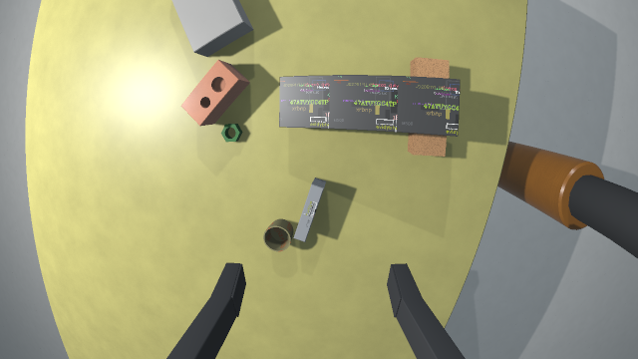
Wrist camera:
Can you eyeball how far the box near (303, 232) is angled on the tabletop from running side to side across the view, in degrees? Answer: 72°
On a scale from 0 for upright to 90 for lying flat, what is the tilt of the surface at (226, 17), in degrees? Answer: 90°
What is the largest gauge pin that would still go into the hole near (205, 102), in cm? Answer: 1.2 cm
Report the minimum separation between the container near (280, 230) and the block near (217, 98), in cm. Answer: 12.9 cm
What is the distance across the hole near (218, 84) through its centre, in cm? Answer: 1.6 cm
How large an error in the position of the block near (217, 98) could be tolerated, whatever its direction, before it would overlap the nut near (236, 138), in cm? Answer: 1.3 cm
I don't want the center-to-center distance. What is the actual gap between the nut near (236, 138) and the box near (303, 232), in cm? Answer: 9.4 cm
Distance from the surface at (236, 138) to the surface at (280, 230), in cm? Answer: 11.5 cm
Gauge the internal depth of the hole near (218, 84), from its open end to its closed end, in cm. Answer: 0.8 cm
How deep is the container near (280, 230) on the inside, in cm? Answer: 2.3 cm
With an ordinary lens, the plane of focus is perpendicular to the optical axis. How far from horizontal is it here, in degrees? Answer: 14°
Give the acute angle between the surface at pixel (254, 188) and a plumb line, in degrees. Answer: 90°
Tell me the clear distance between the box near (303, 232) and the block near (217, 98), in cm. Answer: 12.3 cm
